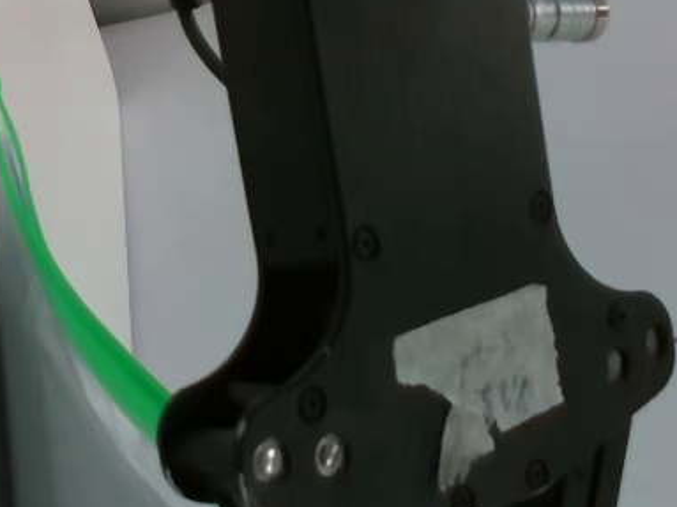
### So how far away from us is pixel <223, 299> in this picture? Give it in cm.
64

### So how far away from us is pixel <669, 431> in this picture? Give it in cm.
54

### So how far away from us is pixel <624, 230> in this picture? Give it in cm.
62

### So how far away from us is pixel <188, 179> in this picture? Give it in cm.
70

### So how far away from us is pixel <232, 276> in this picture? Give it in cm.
65

